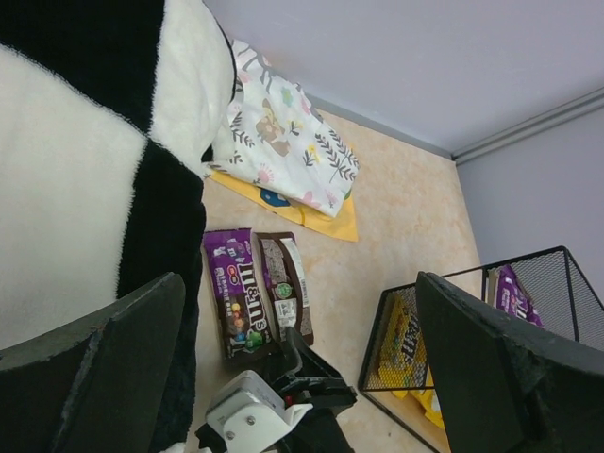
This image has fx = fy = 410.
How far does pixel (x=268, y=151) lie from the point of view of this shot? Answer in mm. 474 millimetres
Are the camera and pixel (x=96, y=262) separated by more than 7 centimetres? yes
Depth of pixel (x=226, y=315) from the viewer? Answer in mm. 403 millimetres
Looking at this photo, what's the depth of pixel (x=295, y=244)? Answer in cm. 50.3 centimetres
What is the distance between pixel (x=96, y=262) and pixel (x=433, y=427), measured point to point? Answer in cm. 56.3 centimetres
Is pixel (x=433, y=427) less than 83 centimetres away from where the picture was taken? yes
